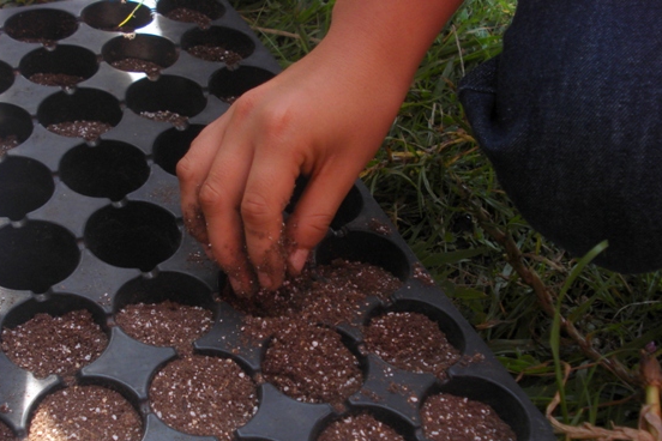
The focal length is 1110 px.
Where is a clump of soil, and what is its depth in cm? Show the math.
Location: (84, 429)
Endpoints: (28, 433), (142, 426)
Size in pixels = sqrt((142 - 28)**2 + (433 - 426)**2) = 114 px
Real size ~ 4.5 cm
Distance from the camera = focal length * real size / size in pixels = 1110 * 4.5 / 114 = 43.8 cm
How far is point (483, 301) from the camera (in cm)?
54.3
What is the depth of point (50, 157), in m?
0.53
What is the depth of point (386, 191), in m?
0.60
